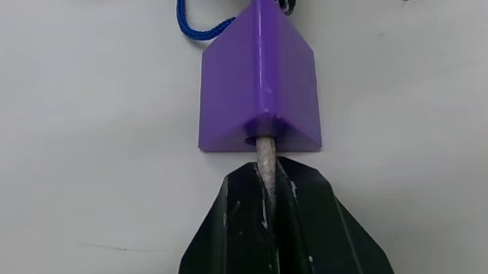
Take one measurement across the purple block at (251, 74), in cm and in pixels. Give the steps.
Physical size ~ 3.0 cm
Opposite edges: (202, 75), (315, 74)
Size in the image = sqrt((315 - 202)**2 + (75 - 74)**2) = 113 px
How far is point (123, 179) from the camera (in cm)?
10.3
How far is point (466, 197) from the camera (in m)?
0.098
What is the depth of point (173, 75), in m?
0.113
